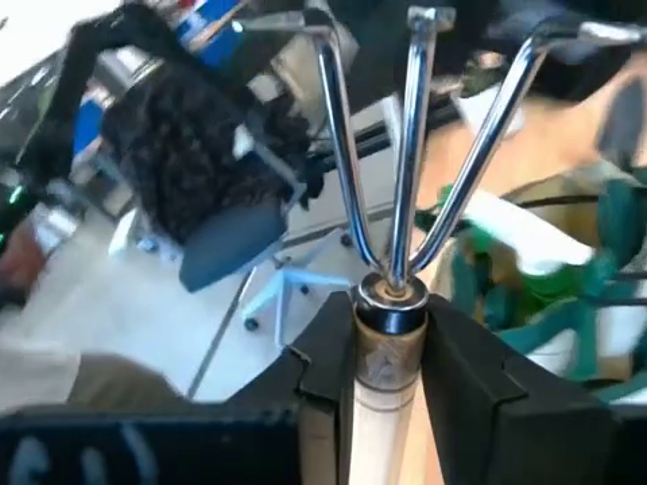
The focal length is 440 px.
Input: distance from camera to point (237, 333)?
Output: 7.3 ft
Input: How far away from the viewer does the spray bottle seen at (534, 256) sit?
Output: 0.8 ft
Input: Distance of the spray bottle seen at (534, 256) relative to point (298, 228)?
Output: 7.5 ft
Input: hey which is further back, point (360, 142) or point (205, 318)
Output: point (205, 318)
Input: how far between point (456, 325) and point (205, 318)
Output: 8.6 ft
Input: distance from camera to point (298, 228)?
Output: 8.2 ft
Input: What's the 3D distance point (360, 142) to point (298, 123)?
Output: 0.4 ft
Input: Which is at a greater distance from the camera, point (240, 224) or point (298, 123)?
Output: point (240, 224)
